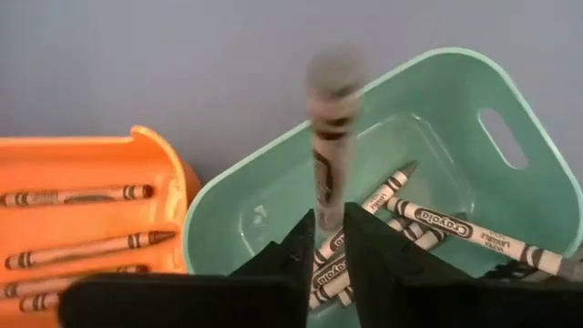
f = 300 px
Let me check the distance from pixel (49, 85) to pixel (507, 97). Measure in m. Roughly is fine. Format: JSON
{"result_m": 0.25}
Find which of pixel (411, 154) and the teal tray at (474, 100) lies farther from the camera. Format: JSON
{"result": "pixel (411, 154)"}
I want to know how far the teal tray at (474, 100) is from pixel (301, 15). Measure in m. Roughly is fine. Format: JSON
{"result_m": 0.12}
